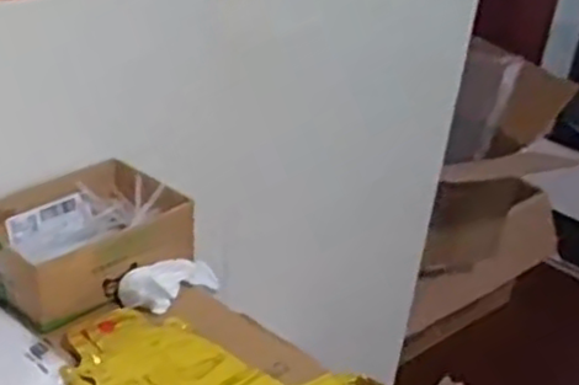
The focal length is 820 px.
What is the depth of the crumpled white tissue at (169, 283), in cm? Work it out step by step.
Edge pixels: (117, 300), (215, 275)
Real span ≈ 9.4 cm
Apparent span = √((215 − 117)² + (300 − 275)²) = 101 px
Depth = focal length × real span ÷ apparent span = 820 × 9.4 ÷ 101 = 76.3 cm
